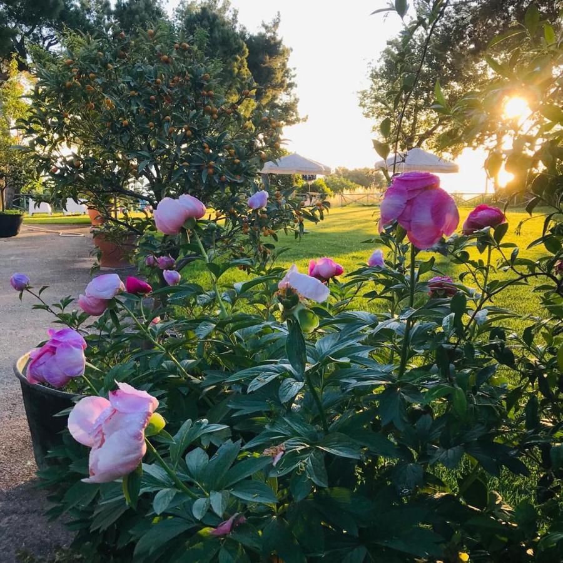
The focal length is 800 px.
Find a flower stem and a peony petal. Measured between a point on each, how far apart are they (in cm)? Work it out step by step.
Flower stem: pixel (410, 319), depth ≈ 129.1 cm
Peony petal: pixel (425, 221), depth ≈ 119.9 cm
Difference across the image ≈ 15.2 cm
Depth difference = 129.1 - 119.9 = 9.2 cm
Total distance = sqrt(difference across the image^2 + depth difference^2) = sqrt(15.2^2 + 9.2^2) = 17.8 cm
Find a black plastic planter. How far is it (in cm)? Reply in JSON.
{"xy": [42, 413], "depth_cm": 206.1}
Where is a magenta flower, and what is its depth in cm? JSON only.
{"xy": [113, 431], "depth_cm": 108.7}
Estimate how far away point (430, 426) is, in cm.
135.2
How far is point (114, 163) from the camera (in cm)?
295.3
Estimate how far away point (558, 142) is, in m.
1.232
